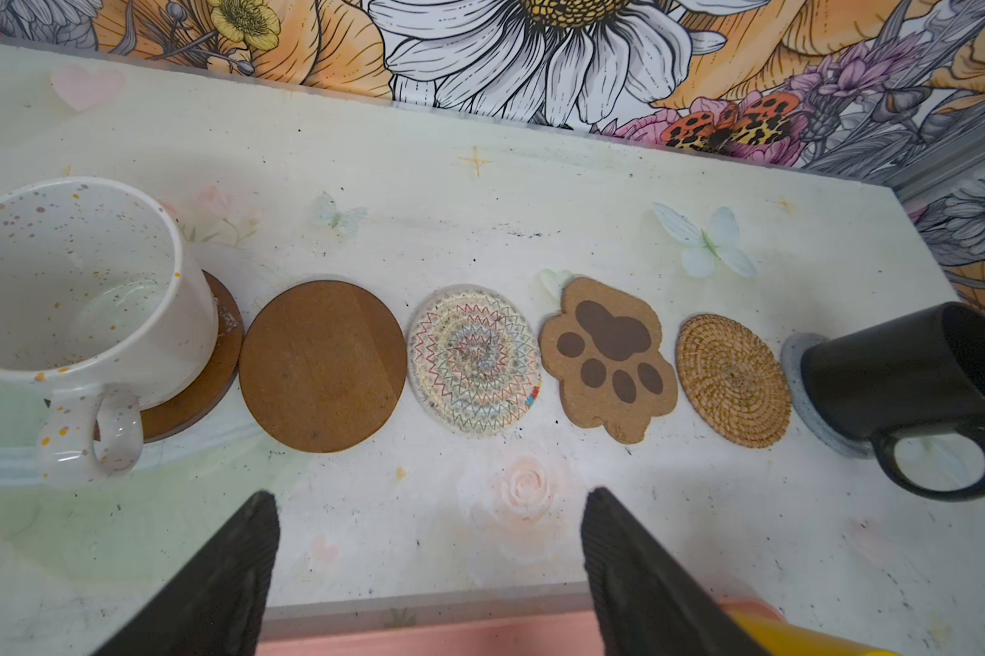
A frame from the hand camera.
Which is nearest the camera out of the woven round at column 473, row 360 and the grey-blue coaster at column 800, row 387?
Closer: the woven round

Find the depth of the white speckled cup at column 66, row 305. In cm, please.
It's 23.3 cm away.

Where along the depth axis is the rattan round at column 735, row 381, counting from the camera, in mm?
Looks like 348 mm.

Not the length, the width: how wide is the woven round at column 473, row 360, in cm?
Around 10.1 cm, I'd say.

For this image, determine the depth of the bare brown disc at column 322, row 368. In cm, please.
27.2 cm, roughly.

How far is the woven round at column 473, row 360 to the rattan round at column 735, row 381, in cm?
Estimated: 23.3 cm.

